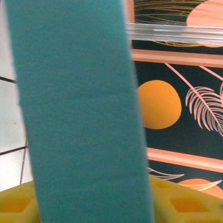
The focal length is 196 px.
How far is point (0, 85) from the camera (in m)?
0.24
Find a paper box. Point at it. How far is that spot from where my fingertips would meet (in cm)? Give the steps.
Where the fingertips would meet: at (98, 183), depth ≈ 9.4 cm
Paper box: at (82, 106), depth ≈ 5.2 cm
Forward = object depth - fingertip depth = 5.2 - 9.4 = -4.2 cm
Right of the fingertips ≈ -0.5 cm
Down from the fingertips ≈ -3.6 cm
Straight-line distance = √(forward² + right² + down²) = √((-4.2)² + (-0.5)² + (-3.6)²) = 5.6 cm
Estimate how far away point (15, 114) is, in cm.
28.3
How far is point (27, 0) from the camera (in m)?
0.05
